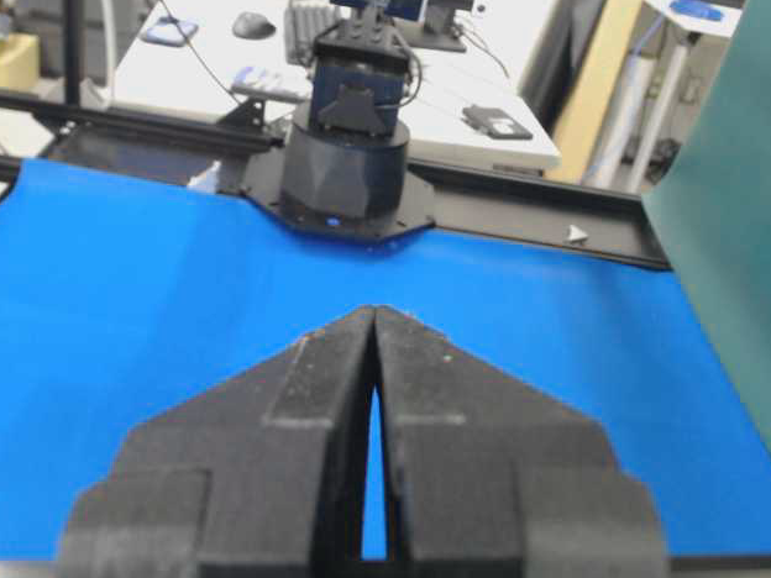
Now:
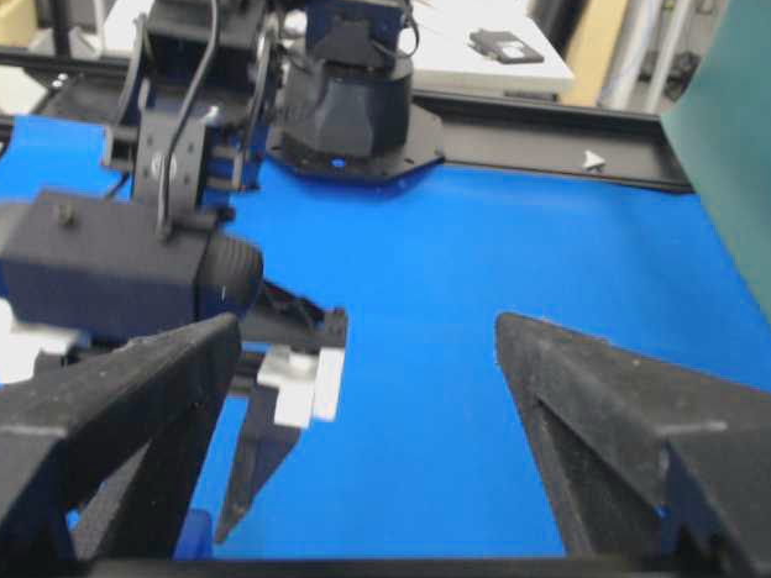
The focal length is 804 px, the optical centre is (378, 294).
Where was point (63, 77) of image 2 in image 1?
[71, 124]
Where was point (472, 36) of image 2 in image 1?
[465, 111]
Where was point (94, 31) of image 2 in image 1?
[104, 83]
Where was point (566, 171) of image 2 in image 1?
[550, 243]
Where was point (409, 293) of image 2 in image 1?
hidden
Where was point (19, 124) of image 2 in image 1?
[26, 166]
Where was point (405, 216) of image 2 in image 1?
[395, 277]
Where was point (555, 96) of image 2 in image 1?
[541, 172]
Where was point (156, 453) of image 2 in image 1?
on the gripper
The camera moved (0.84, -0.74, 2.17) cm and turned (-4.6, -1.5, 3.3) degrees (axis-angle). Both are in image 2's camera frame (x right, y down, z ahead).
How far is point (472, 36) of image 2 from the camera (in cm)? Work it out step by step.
Same point in image 1: (465, 111)
Lens distortion: small
Corrected for the turn = (465, 111) rotated by (4.6, 1.5, -3.3) degrees = (476, 36)
Parallax in x = 476 - 472 = 4 px, too small to triangulate
Estimated depth ~ 120.4 cm
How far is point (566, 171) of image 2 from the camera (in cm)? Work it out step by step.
Same point in image 1: (550, 243)
Lens distortion: small
Corrected for the turn = (550, 243) rotated by (4.6, 1.5, -3.3) degrees = (569, 167)
Parallax in y = 167 - 171 = -4 px, too small to triangulate
Estimated depth ~ 79.9 cm
